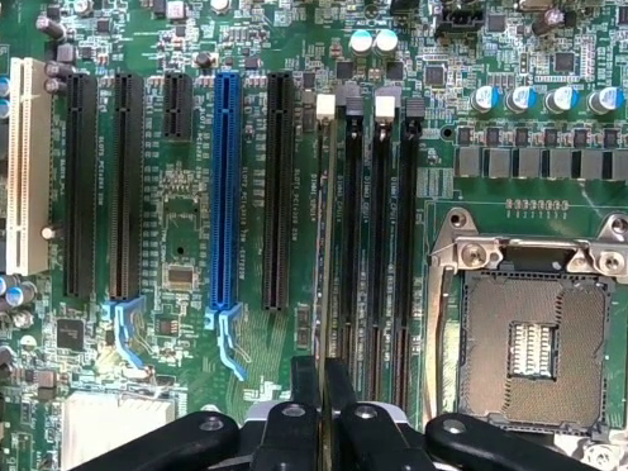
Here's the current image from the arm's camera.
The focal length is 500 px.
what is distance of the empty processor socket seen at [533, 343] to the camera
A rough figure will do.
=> 0.18 metres
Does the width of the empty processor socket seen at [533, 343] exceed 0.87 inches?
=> yes
